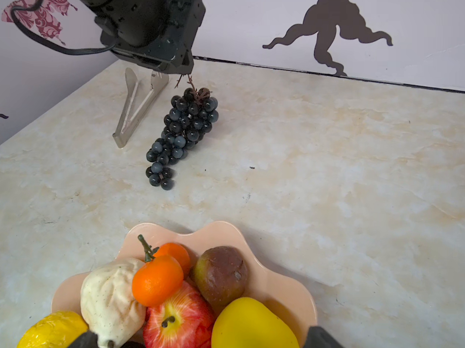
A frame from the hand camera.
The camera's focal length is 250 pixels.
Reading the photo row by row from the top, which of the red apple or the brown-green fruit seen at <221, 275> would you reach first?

The brown-green fruit.

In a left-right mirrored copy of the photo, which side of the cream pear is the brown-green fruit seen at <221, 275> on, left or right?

Left.

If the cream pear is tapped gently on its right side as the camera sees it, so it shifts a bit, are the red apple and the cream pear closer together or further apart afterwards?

Further apart.

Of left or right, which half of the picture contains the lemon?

Left.

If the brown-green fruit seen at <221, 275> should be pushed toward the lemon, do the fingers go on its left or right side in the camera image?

Right.

